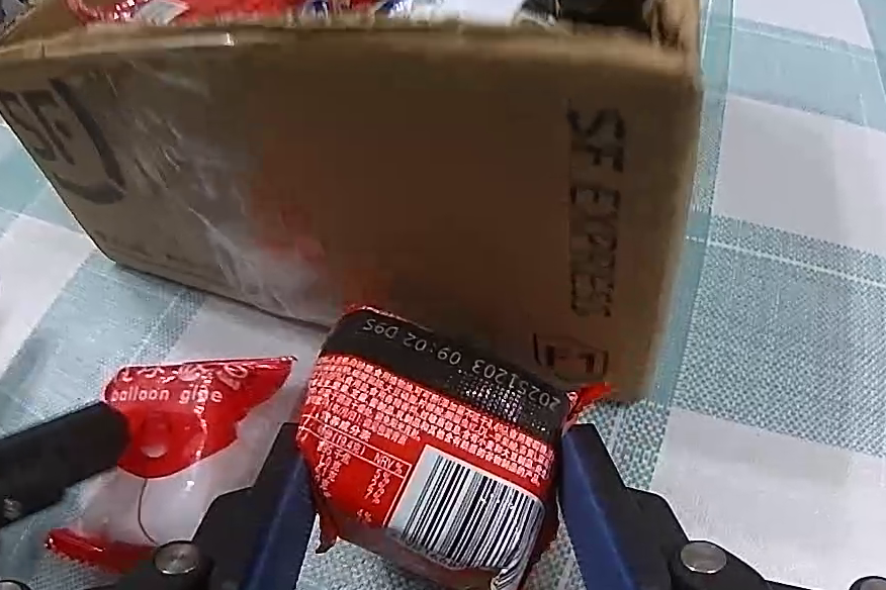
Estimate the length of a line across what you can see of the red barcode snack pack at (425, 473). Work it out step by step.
Physical span ≈ 5.2 cm
Opposite edges: (298, 425), (552, 522)
Span in the image = √((552 - 298)² + (522 - 425)²) = 272 px
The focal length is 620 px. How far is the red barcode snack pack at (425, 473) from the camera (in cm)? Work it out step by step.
Distance = focal length × physical span / span in the image = 620 × 5.2 / 272 = 11.9 cm
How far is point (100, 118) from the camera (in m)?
0.159
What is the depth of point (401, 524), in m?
0.108
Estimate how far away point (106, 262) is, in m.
0.260
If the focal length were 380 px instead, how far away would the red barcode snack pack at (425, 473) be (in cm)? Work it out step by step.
Distance = focal length × physical span / span in the image = 380 × 5.2 / 272 = 7.3 cm
